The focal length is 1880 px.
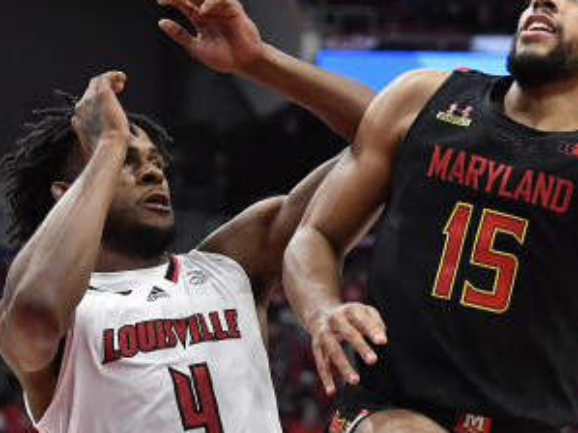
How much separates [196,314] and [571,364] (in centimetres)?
121

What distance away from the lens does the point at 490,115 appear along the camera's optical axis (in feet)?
16.8

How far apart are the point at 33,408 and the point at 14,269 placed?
1.77ft

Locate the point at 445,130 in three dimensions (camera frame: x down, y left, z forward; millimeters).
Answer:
(-235, -428, 5121)

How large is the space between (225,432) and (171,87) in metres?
25.5

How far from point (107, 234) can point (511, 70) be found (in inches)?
54.0

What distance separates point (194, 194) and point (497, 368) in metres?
21.7

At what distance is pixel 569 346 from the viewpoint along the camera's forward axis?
495cm

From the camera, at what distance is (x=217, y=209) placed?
1040 inches

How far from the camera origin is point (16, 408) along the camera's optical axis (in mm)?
17974

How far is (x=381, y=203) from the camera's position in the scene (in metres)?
5.27

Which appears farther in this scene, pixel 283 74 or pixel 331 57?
pixel 331 57

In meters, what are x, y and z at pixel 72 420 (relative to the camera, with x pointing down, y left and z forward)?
(0.59, 0.63, 5.50)

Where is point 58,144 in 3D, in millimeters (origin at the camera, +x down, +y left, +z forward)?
(-226, 715, 5868)

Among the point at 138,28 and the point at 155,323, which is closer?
the point at 155,323

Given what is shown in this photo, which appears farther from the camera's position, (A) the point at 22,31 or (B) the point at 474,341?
(A) the point at 22,31

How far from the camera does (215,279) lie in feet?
18.8

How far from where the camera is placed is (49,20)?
98.6 ft

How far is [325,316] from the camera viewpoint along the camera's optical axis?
468cm

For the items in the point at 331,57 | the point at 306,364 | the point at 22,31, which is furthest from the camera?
the point at 22,31

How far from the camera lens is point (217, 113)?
99.3ft

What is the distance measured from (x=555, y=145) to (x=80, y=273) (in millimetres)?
1345

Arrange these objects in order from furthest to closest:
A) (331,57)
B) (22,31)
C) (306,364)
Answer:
(22,31) > (331,57) > (306,364)
